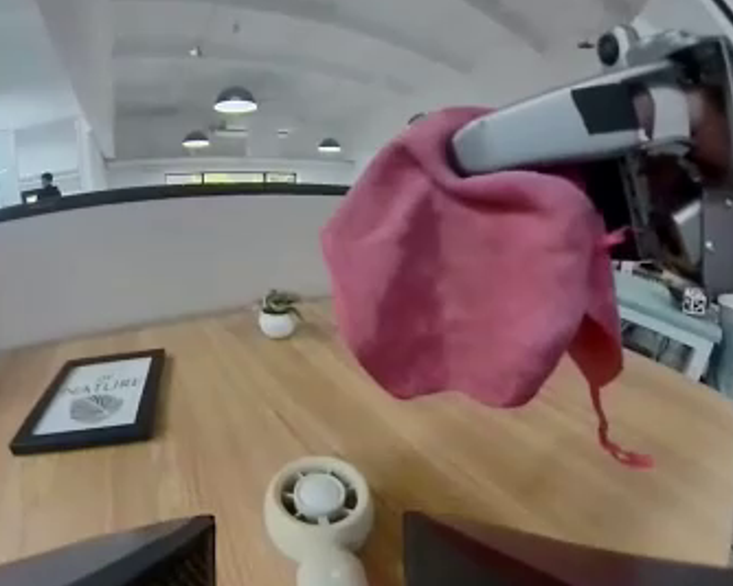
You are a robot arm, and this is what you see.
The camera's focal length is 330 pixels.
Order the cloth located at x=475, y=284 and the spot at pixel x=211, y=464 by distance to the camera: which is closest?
cloth located at x=475, y=284
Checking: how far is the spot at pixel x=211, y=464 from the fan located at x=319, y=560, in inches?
6.1
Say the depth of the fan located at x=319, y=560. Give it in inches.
5.7
